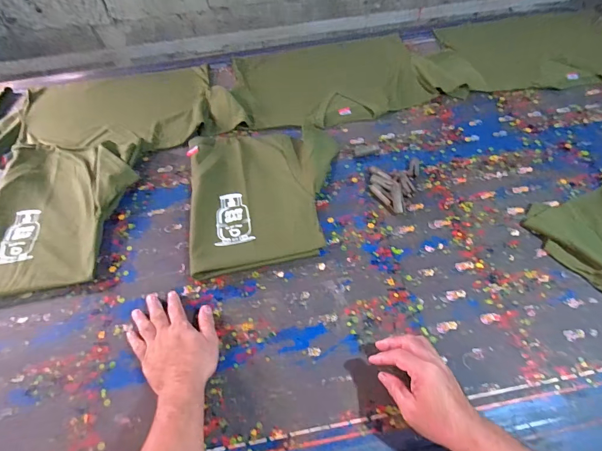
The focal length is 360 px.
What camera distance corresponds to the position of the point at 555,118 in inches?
34.22

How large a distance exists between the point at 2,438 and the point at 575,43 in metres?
1.54

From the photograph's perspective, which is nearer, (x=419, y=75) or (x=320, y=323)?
(x=320, y=323)

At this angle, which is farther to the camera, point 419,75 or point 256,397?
point 419,75

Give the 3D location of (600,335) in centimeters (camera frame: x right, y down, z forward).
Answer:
(47.8, 17.5, 56.2)

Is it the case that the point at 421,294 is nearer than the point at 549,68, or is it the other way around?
the point at 421,294

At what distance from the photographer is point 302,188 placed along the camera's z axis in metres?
0.75

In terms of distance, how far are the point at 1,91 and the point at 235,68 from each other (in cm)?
66.2

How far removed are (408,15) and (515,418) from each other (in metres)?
1.18

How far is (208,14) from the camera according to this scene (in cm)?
150.6

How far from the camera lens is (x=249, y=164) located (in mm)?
814

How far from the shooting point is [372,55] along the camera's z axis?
3.422ft

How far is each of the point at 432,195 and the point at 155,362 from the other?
593 mm

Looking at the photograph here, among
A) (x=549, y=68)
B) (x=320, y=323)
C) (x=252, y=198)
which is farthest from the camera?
(x=549, y=68)

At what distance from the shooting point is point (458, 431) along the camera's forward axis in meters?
0.42

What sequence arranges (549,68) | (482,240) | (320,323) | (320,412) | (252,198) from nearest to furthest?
(320,412)
(320,323)
(482,240)
(252,198)
(549,68)

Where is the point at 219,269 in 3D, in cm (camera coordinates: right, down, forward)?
(-15.0, 8.3, 66.9)

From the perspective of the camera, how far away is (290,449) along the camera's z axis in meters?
0.50

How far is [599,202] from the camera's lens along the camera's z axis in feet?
2.26

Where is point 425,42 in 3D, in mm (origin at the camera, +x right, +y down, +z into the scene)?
(386, -565, 1112)

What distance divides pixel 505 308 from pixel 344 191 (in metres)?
0.37

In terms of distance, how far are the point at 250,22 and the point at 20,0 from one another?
83.2 cm

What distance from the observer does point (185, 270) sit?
0.68 m
